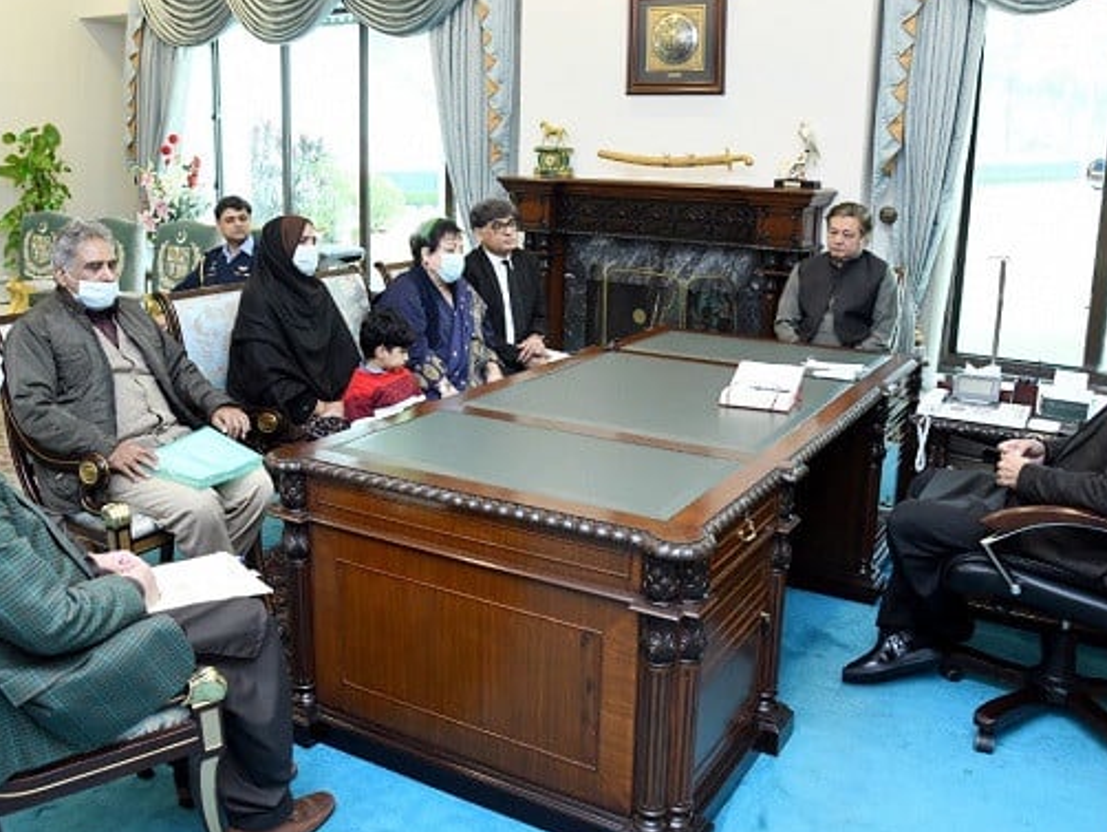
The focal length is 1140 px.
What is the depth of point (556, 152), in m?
5.820
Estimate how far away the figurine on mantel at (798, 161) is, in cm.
526.2
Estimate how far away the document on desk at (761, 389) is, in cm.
299.2
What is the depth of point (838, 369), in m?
3.450
